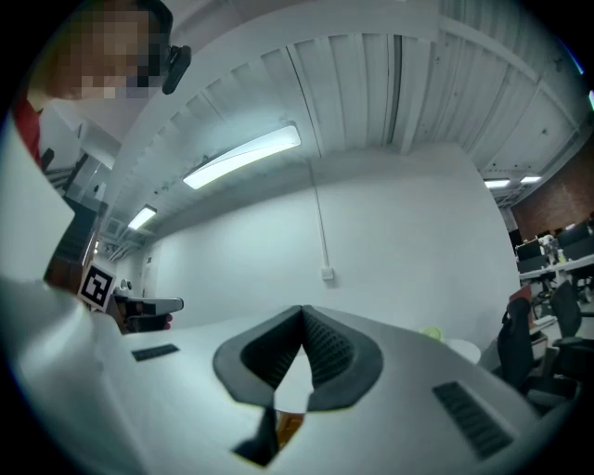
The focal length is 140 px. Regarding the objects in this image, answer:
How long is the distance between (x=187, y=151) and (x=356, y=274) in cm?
213.0

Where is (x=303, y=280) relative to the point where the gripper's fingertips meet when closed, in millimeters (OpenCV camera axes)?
(38, 316, 1021)

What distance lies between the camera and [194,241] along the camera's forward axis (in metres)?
1.770

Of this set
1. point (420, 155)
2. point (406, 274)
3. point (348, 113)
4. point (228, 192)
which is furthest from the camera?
point (228, 192)

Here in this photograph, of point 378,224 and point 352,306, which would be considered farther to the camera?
point 378,224

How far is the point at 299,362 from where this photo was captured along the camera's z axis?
2.452ft

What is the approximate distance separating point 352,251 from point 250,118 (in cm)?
149.9

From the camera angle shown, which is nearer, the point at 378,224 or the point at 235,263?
the point at 378,224

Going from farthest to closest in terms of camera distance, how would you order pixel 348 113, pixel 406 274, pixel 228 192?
pixel 228 192 → pixel 348 113 → pixel 406 274

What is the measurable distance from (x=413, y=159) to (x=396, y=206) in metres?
0.689

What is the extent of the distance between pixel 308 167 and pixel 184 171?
1.619m

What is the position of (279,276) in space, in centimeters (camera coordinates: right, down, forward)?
(-18.0, 35.4, 120.4)

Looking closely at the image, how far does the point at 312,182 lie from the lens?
1.429 metres

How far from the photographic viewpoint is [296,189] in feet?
4.791

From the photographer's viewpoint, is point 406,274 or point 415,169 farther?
point 415,169

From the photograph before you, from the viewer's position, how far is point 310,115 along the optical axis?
1.060 m

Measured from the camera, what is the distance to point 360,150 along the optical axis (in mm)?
1387

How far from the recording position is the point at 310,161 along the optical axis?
1.541 metres

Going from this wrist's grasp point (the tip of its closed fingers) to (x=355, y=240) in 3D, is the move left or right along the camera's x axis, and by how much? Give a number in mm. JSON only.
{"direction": "right", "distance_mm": 464}

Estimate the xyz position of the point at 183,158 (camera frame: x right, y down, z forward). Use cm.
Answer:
(-139.4, -93.1, 125.3)

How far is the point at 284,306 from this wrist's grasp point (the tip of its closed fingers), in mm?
1136

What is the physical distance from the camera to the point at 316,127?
1.181 meters

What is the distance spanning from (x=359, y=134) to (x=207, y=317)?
8.685 feet

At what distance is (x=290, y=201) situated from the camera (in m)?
1.431

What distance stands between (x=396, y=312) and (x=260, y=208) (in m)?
1.611

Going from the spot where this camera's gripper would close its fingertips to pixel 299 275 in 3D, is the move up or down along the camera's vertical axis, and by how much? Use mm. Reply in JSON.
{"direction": "down", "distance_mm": 276}

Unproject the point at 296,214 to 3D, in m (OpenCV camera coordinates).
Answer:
(-0.035, -0.209, 1.356)
